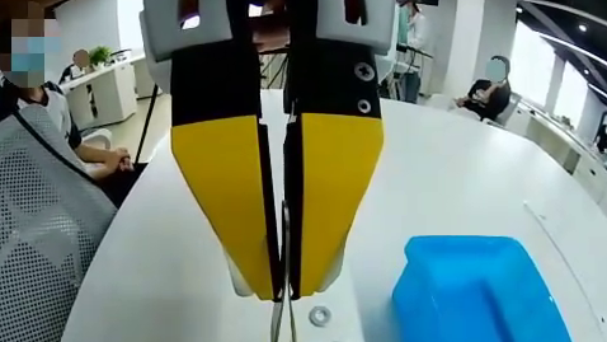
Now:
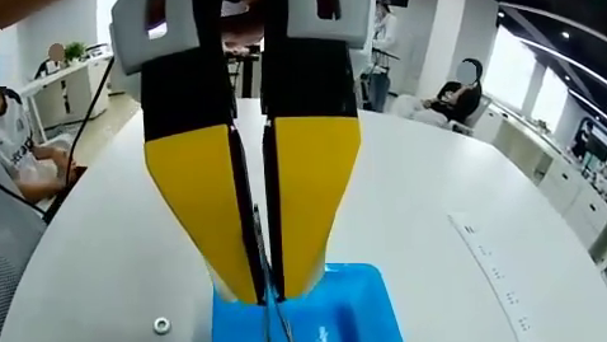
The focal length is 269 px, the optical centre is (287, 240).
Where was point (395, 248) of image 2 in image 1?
[499, 231]
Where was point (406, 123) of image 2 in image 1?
[461, 120]
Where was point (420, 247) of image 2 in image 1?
[515, 231]
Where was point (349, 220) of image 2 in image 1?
[458, 205]
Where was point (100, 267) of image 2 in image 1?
[212, 252]
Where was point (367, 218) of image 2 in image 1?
[470, 203]
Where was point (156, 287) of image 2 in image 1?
hidden
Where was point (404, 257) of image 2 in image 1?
hidden
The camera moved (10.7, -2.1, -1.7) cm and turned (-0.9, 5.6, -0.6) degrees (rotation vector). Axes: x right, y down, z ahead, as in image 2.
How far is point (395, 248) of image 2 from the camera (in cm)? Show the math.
Same point in image 1: (499, 231)
Lens distortion: too large to triangulate
Depth by eye: about 29.3 cm
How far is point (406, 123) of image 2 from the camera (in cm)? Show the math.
Same point in image 1: (461, 120)
Lens distortion: too large to triangulate
Depth by eye: about 65.7 cm
